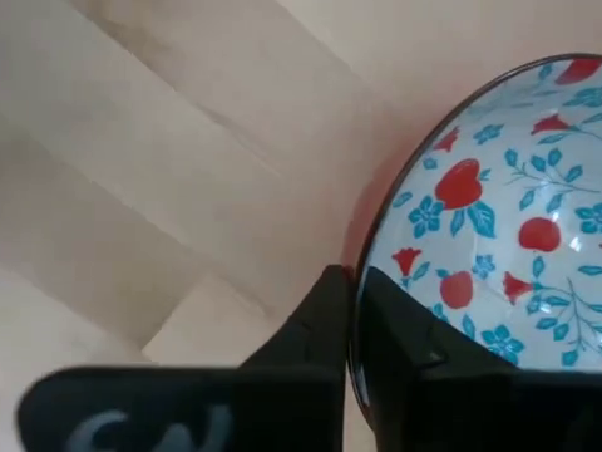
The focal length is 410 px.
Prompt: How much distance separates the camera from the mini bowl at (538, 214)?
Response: It's roughly 0.153m from the lens.

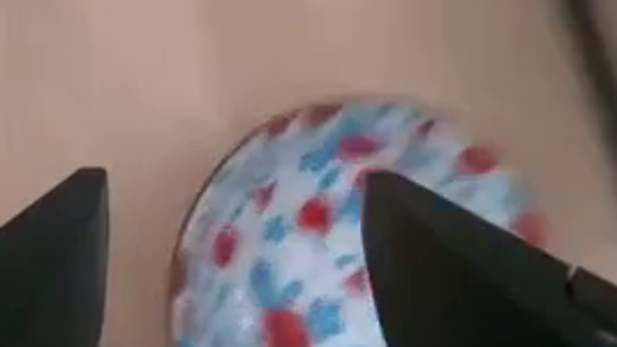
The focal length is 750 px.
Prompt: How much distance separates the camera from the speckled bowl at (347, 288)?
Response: It's roughly 0.279m from the lens.

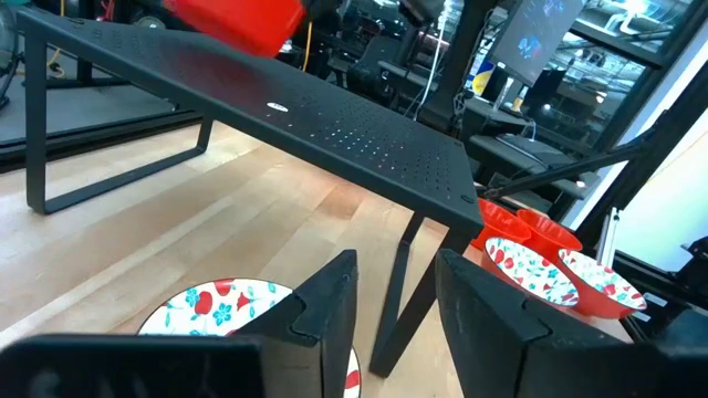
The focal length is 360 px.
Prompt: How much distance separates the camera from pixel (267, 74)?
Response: It's roughly 0.340m from the lens.

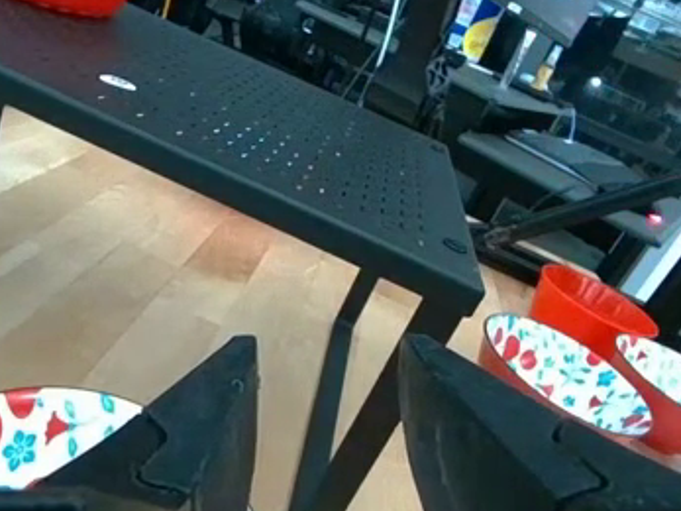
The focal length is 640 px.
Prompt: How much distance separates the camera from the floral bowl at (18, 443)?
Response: It's roughly 0.218m from the lens.

